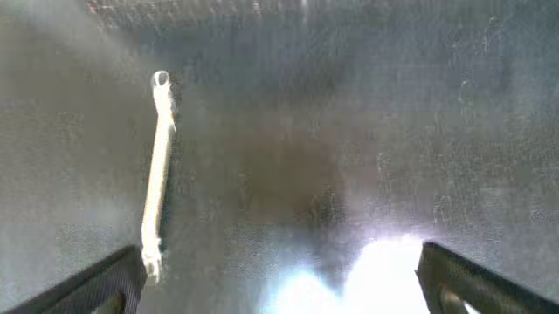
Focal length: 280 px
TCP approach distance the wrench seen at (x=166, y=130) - 9 inches
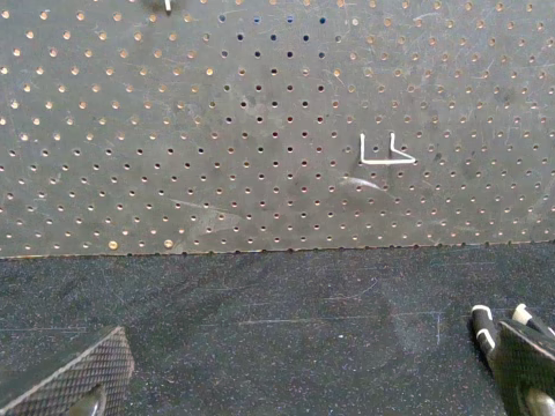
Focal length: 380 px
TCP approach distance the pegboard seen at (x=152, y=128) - 9 inches
